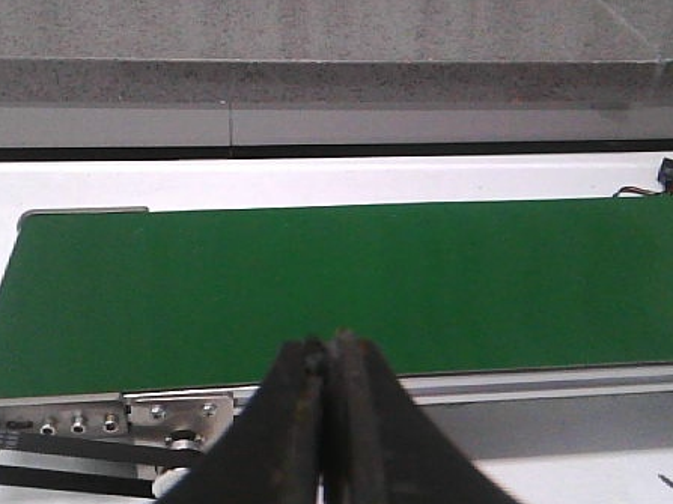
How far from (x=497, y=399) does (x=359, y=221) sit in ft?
0.479

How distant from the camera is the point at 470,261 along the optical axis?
0.453 meters

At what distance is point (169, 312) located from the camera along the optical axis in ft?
1.325

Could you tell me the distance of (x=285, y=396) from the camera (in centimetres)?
9.7

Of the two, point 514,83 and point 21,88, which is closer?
point 21,88

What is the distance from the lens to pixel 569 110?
2.220ft

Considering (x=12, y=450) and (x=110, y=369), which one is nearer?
(x=12, y=450)

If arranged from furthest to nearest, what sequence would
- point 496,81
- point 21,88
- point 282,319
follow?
point 496,81 → point 21,88 → point 282,319

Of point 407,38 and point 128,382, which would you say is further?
point 407,38

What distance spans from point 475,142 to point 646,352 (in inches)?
13.01

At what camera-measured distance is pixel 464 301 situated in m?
0.423

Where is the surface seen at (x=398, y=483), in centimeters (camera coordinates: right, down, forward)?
(0.6, 2.3, 7.6)

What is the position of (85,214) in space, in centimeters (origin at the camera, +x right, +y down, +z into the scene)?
(-16.0, -2.4, 46.8)

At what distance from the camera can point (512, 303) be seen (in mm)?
425

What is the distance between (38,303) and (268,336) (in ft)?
0.421

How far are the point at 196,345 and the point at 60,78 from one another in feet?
1.031

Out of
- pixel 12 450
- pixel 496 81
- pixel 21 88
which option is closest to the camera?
pixel 12 450

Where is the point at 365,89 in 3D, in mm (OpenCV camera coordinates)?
(24, -139, 625)

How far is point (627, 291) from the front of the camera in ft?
1.439

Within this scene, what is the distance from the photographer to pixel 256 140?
2.164ft

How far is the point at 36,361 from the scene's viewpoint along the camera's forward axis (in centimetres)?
37.1

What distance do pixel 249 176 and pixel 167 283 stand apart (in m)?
0.232

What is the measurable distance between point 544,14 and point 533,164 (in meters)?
0.157
